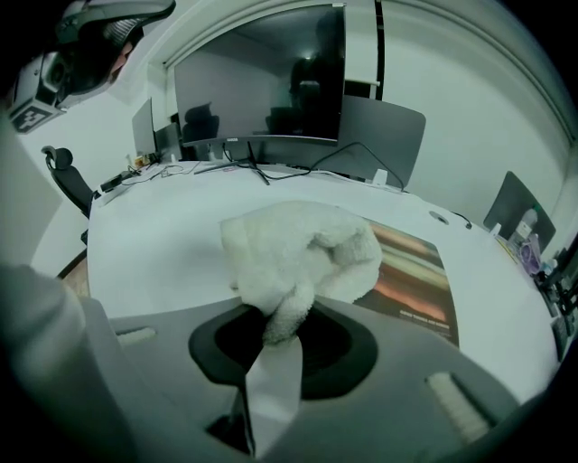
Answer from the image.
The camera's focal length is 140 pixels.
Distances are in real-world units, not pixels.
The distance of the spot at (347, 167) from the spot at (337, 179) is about 5.0 cm.
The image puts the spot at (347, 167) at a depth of 38.8 cm.
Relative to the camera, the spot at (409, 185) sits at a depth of 33.9 cm.
